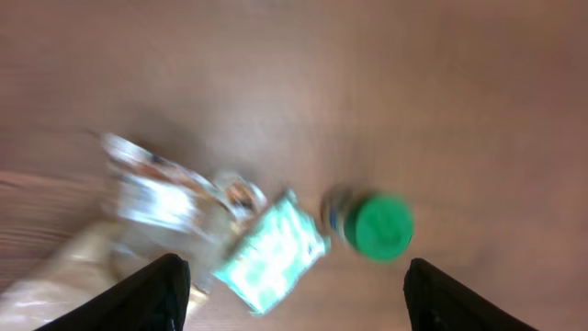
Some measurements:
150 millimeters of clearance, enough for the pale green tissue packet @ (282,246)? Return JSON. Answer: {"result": true}
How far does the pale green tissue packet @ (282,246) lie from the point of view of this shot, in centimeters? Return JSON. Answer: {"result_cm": 32.3}
